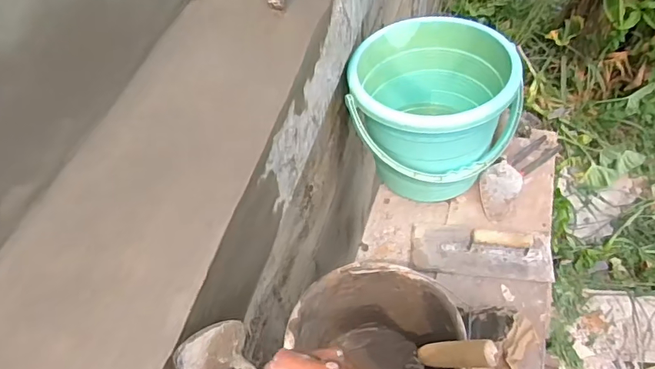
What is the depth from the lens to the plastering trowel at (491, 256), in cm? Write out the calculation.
Opposite edges: (411, 244), (552, 259)
Physical size across the view ≈ 27.3 cm
Size in pixels = sqrt((552 - 411)^2 + (259 - 244)^2) = 142 px
Focal length ≈ 480 px
Distance = focal length * physical size / size in pixels = 480 * 27.3 / 142 = 92.3 cm
